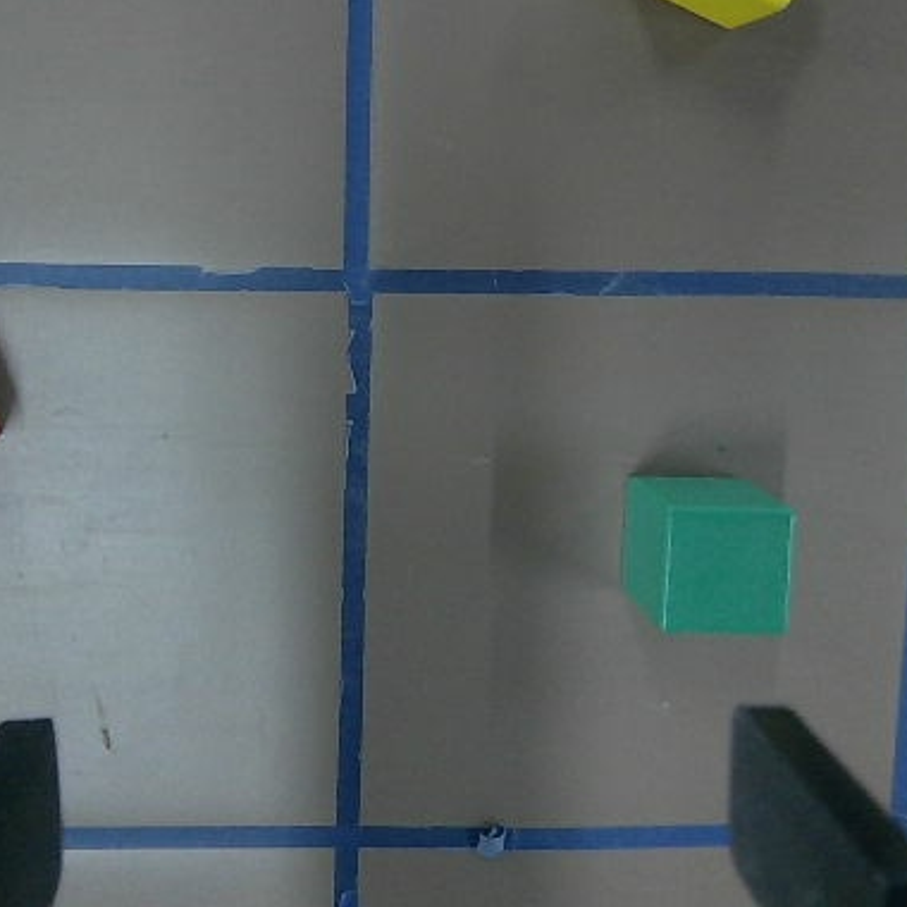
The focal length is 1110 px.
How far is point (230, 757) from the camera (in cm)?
47.0
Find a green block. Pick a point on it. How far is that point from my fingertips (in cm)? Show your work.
Where the fingertips would meet: pixel (385, 737), depth ≈ 16.0 cm
Green block: pixel (705, 540), depth ≈ 41.3 cm
Forward = object depth − fingertip depth = 41.3 − 16.0 = 25.3 cm
Right of the fingertips ≈ 13.9 cm
Down from the fingertips ≈ 1.7 cm
Total distance = √(forward² + right² + down²) = √(25.3² + 13.9² + 1.7²) = 28.9 cm
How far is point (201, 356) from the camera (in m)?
0.45
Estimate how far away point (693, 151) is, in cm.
44.6
